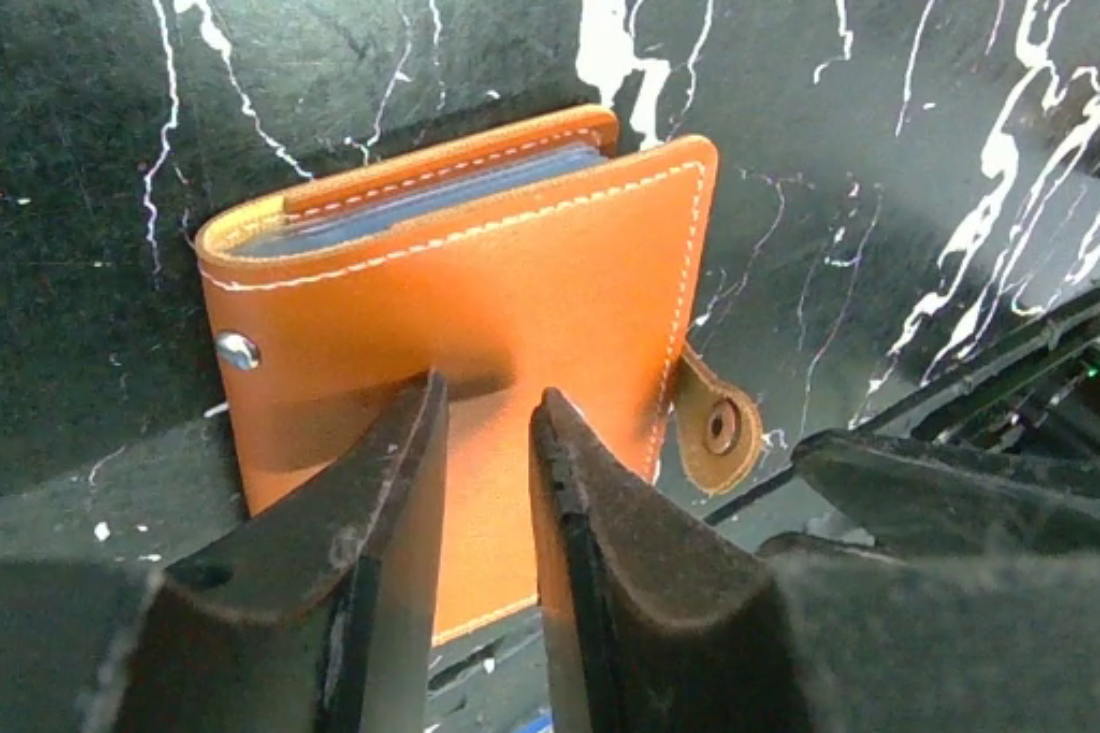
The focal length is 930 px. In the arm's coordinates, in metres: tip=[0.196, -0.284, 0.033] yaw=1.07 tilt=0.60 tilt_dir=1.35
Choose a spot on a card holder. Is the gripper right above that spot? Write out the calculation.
Card holder: at (488, 259)
Going straight down, the gripper lands at: (477, 391)
Gap right in the image ≈ 0.003 m
Gap up in the image ≈ 0.027 m
Image right, in the arm's axes = (cos(yaw), sin(yaw)) = (cos(1.07), sin(1.07)) = (0.480, 0.877)
Image up, in the arm's axes = (-sin(yaw), cos(yaw)) = (-0.877, 0.480)
Move = gap right · image right + gap up · image up = 0.003 · (0.480, 0.877) + 0.027 · (-0.877, 0.480) = (-0.022, 0.016) m
New position = tip + move = (0.196, -0.284) + (-0.022, 0.016) = (0.174, -0.268) m
Distance to move = √((-0.022)² + 0.016²) = 0.027 m
Lined up (within 0.02 m)? 0.027 ≥ 0.02, so no
